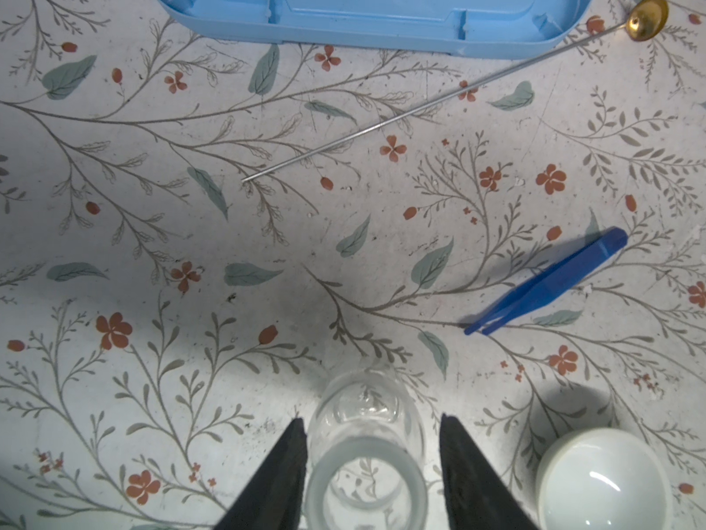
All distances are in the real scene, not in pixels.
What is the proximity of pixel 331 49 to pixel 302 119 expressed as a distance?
42mm

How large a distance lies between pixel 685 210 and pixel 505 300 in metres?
0.120

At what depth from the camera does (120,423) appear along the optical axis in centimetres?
16.6

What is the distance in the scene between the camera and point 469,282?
0.163 m

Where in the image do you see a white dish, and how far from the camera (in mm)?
(604, 478), 139 mm

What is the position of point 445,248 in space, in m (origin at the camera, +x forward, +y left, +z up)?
(0.165, -0.052, 0.009)

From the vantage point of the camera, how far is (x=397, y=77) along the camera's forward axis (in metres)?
0.171

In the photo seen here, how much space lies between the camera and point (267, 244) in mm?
169

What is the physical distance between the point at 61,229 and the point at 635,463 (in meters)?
0.316

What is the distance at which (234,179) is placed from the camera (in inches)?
6.75

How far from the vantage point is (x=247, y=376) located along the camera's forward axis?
0.540ft

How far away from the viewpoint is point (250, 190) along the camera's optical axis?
17.1cm

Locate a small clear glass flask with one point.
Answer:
[366, 458]

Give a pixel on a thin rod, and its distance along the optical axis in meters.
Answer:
(406, 113), 0.163 meters

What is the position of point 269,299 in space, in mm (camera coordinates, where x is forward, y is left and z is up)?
(167, 45, -18)

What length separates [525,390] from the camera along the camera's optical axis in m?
0.158

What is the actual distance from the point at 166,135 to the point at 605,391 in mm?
280
